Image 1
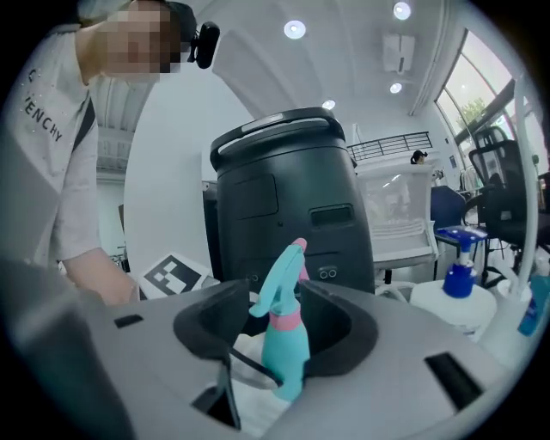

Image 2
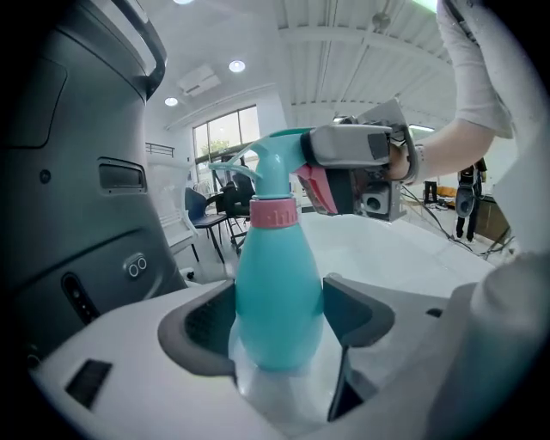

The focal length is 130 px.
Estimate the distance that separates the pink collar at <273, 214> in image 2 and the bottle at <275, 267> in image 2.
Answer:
3.7 cm
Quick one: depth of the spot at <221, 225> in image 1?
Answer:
45.9 cm
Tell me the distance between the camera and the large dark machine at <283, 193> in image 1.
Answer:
36.8 cm
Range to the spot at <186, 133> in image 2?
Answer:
443.0 cm
